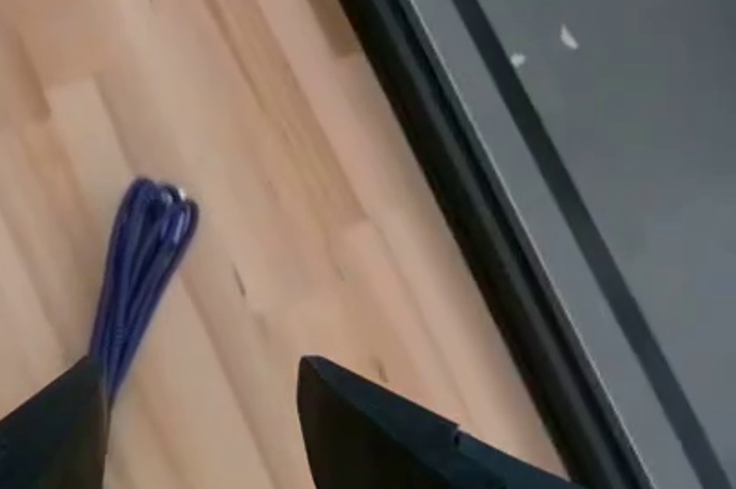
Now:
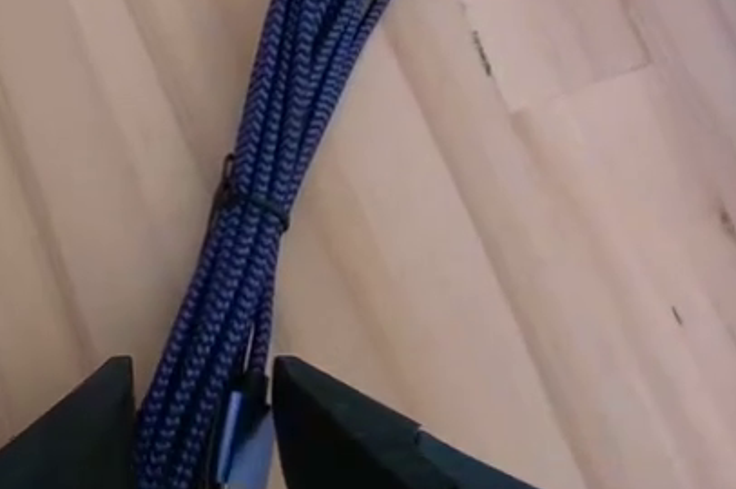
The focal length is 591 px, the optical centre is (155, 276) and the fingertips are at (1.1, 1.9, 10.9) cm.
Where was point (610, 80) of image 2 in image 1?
[317, 293]
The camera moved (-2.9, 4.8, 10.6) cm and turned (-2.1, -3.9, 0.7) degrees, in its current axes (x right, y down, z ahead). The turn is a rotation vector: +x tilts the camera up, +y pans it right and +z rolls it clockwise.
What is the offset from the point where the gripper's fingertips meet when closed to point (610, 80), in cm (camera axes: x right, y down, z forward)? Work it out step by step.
In image 1: (317, 293)
Lens distortion: small
Corrected for the turn = (317, 293) rotated by (2.1, 3.9, -0.7) degrees = (361, 269)
Parallax in x = 361 − 610 = -249 px
Pixels from centre = 361 − 155 = 206 px
Depth = (focal length × move right − pixels from centre × move ahead) ÷ parallax = (591 × (-2.9) − 206 × 10.6) ÷ (-249) = (-1713.9 − 2183.6) ÷ (-249) = -3897.5 ÷ (-249) = 15.7 cm
Right of the camera ≈ 12.3 cm
Down from the camera ≈ -5.3 cm
From the fingertips = (right, down, depth) − fingertips = (12.3, -5.3, 15.7) − (1.1, 1.9, 10.9) = (11.2, -7.2, 4.8) cm
Between the fingers? no
